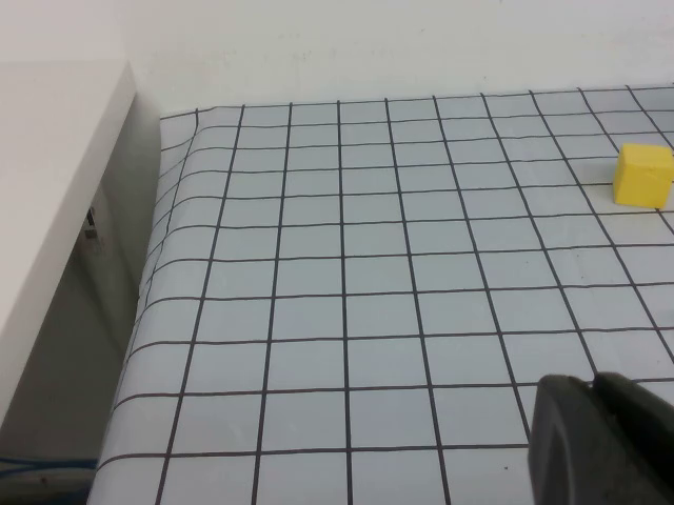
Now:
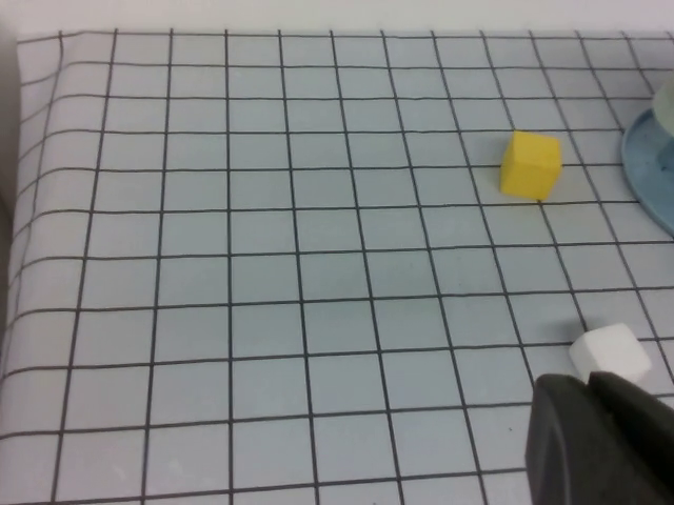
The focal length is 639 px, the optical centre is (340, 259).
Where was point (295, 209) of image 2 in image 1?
[405, 222]
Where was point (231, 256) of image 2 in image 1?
[344, 257]
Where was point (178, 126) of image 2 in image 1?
[296, 166]
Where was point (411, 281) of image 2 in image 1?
[528, 275]
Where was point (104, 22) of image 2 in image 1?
[234, 100]
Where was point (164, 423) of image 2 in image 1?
[281, 389]
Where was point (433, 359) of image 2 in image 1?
[560, 339]
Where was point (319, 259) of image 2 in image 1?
[431, 259]
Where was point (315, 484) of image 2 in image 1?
[438, 448]
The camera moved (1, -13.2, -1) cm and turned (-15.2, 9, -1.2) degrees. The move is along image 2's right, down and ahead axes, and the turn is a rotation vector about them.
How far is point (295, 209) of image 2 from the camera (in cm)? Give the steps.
In image 1: (405, 222)
Lens distortion: small
Corrected for the turn = (405, 222) rotated by (15.2, -9, 1.2) degrees = (307, 46)
Disparity in y = 46 - 209 = -163 px
Pixels from centre = 46 - 259 = -213 px
Depth = (focal length * move down - pixels from centre * move ahead) / disparity = (639 * (-13.2) - (-213) * (-1)) / (-163) = (-8434.8 - 213) / (-163) = -8647.8 / (-163) = 53.1 cm
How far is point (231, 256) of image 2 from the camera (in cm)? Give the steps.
In image 1: (344, 257)
Lens distortion: small
Corrected for the turn = (344, 257) rotated by (15.2, -9, 1.2) degrees = (242, 81)
Disparity in y = 81 - 256 = -175 px
Pixels from centre = 81 - 259 = -178 px
Depth = (focal length * move down - pixels from centre * move ahead) / disparity = (639 * (-13.2) - (-178) * (-1)) / (-175) = (-8434.8 - 178) / (-175) = -8612.8 / (-175) = 49.2 cm
